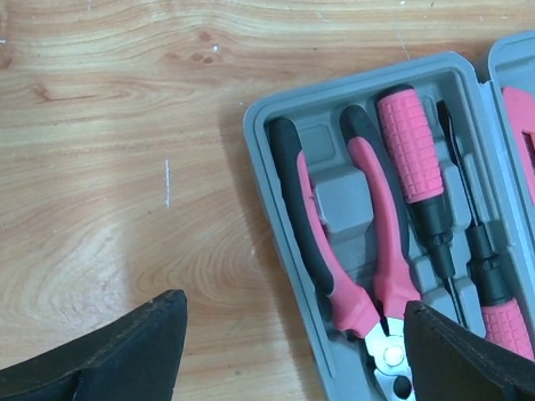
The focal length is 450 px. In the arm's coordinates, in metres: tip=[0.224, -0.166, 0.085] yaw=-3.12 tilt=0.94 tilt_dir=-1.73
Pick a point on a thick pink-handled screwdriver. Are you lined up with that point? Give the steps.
Thick pink-handled screwdriver: at (505, 325)
Going straight down, the gripper lands at: (258, 295)
Offset right in the image ≈ 0.127 m
Offset up in the image ≈ -0.013 m
Image right, in the arm's axes = (cos(yaw), sin(yaw)) = (cos(-3.12), sin(-3.12)) = (-1.000, -0.022)
Image up, in the arm's axes = (-sin(yaw), cos(yaw)) = (0.022, -1.000)
Move = offset right × image right + offset up × image up = 0.127 × (-1.000, -0.022) + (-0.013) × (0.022, -1.000) = (-0.127, 0.010) m
New position = tip + move = (0.224, -0.166) + (-0.127, 0.010) = (0.097, -0.156) m
Distance to move = √((-0.127)² + 0.010²) = 0.127 m
Lined up (within 0.02 m)? 0.127 ≥ 0.02, so no
